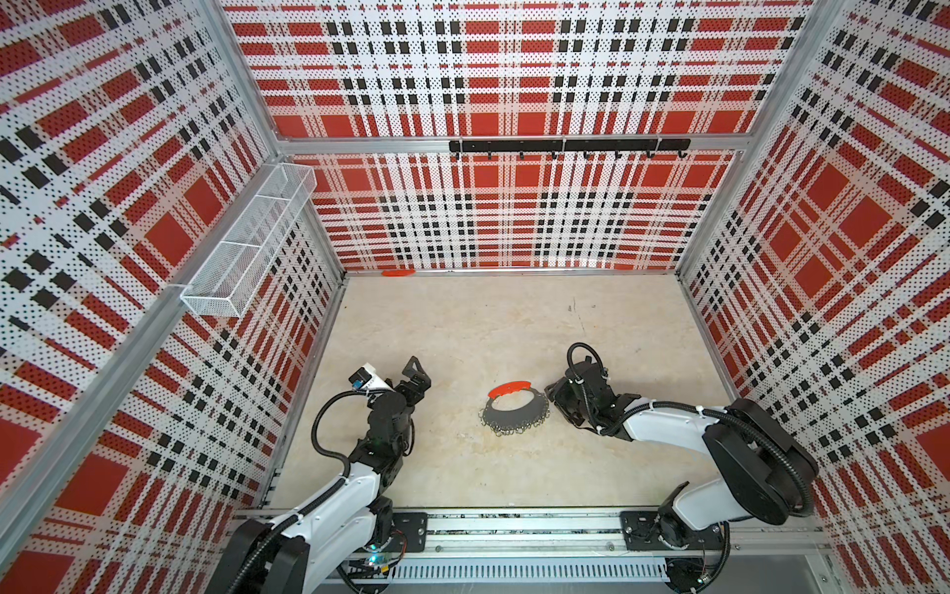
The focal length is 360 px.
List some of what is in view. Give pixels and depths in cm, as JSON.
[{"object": "white wire mesh basket", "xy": [246, 252], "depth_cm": 75.9}]
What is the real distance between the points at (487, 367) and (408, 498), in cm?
37.1
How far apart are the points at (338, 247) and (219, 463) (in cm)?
70.1
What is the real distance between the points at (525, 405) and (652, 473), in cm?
32.8
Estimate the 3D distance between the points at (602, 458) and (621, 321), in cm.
42.6
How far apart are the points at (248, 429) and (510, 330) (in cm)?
70.0
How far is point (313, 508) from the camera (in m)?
0.49
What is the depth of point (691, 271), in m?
1.23
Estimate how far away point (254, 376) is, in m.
0.85
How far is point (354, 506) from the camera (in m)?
0.57
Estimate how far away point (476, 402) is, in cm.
94.4
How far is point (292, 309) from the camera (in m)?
1.02
